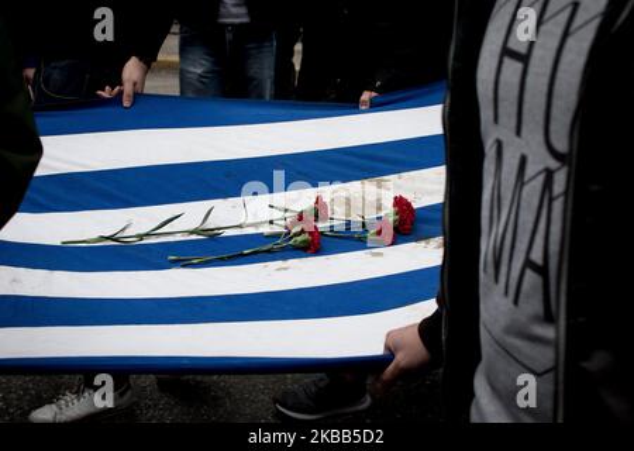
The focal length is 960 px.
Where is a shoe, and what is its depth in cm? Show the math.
Pixel: (81, 406)
Edges: (28, 416), (133, 396)
Size in the image = sqrt((133 - 28)^2 + (416 - 396)^2) = 107 px
Actual size ≈ 26.6 cm
Distance = focal length * actual size / size in the image = 960 * 26.6 / 107 = 238.7 cm
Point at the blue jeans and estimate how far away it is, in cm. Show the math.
Pixel: (227, 62)
Edges: (181, 59), (274, 64)
Size in the image = sqrt((274 - 181)^2 + (64 - 59)^2) = 93 px
Actual size ≈ 28.4 cm
Distance = focal length * actual size / size in the image = 960 * 28.4 / 93 = 293.2 cm
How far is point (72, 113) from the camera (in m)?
2.748
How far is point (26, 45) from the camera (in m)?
2.632
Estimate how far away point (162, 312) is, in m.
2.247
